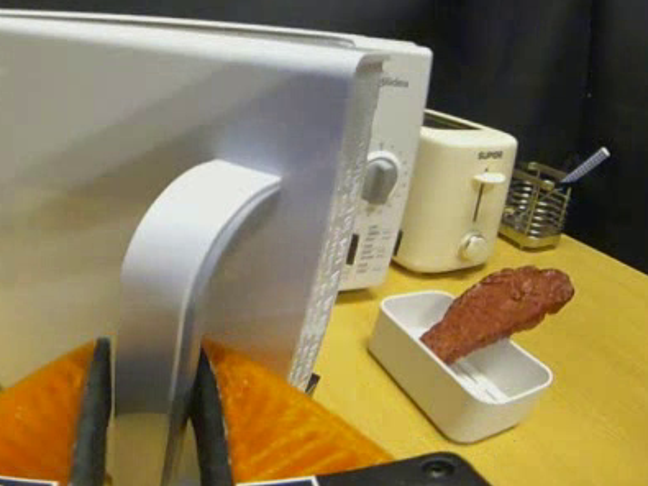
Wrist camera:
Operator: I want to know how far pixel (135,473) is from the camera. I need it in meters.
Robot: 0.14 meters.
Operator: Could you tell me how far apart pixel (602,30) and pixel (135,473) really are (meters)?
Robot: 1.14 meters.
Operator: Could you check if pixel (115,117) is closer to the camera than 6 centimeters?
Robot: No.
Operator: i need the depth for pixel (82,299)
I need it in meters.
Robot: 0.17 meters.
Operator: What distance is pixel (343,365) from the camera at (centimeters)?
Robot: 38 centimeters.
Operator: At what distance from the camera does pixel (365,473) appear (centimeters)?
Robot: 9 centimeters.
